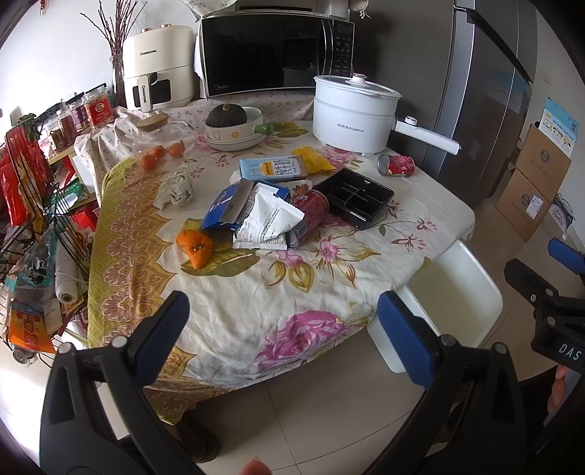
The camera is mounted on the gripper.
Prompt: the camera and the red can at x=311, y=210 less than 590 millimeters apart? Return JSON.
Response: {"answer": true}

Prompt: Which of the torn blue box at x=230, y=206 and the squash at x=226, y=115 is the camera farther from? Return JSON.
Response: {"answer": "squash"}

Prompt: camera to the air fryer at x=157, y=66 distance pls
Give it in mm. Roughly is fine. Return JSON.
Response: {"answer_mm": 449}

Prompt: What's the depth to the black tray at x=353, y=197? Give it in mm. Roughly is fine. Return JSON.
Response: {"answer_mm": 371}

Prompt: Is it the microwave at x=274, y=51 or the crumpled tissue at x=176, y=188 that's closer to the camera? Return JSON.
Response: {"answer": "crumpled tissue"}

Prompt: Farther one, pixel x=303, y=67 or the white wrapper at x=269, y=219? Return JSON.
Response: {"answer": "pixel x=303, y=67"}

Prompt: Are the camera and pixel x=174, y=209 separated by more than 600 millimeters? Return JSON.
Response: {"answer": false}

